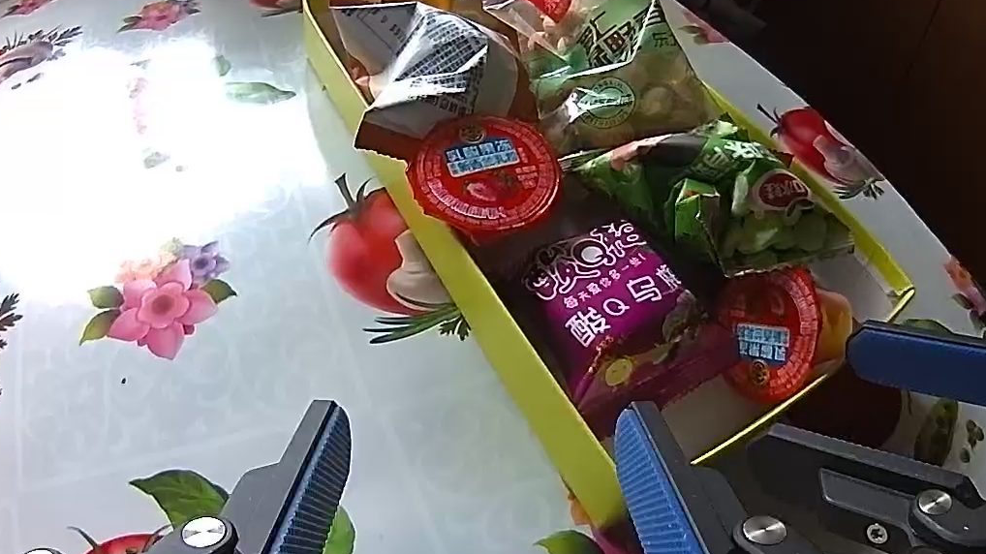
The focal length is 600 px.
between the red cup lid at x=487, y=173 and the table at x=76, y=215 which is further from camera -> The table
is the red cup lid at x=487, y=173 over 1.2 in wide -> Yes
